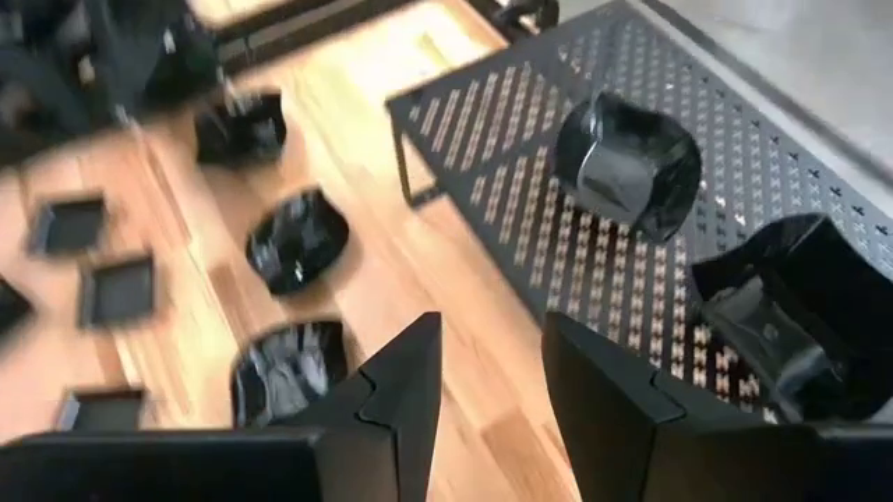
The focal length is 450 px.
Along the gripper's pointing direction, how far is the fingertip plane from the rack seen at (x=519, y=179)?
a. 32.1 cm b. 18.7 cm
b. 18.7 cm
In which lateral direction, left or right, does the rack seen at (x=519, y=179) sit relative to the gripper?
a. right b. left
a. right
